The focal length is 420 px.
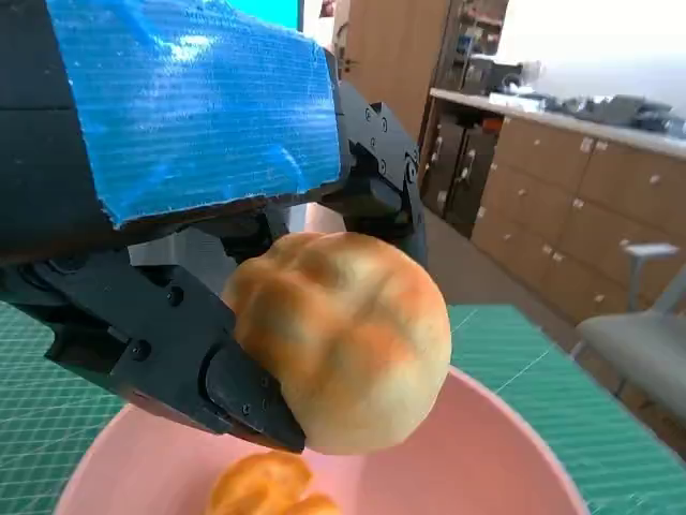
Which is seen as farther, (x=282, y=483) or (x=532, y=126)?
(x=532, y=126)

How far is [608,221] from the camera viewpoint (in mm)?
1606

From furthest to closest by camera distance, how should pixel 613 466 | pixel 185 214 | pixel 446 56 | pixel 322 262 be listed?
pixel 446 56, pixel 613 466, pixel 322 262, pixel 185 214

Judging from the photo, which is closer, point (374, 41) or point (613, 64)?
point (613, 64)

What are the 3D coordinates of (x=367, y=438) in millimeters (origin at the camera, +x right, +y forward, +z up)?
(6, 105, -44)

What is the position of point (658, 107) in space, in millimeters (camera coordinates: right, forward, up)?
(1275, 1673, 612)

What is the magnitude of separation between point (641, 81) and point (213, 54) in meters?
2.318

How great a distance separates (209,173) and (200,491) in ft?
0.625

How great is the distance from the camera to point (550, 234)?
73.71 inches

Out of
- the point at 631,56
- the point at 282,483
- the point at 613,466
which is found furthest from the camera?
the point at 631,56

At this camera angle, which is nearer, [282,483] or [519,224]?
[282,483]

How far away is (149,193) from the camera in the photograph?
0.059 m

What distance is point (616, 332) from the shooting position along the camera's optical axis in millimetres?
1028

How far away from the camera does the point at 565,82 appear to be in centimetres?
219.4

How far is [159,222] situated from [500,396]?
14.51 inches

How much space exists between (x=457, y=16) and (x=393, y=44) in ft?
1.761

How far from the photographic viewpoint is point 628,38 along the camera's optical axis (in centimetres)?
187.7

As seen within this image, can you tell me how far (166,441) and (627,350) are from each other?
3.597ft

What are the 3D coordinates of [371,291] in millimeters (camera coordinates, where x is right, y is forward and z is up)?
(8, 112, -8)

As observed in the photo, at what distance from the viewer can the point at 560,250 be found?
71.78 inches

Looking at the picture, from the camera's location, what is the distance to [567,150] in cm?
180.3

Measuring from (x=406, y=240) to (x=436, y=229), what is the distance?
259.5 centimetres

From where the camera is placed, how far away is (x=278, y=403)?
104mm
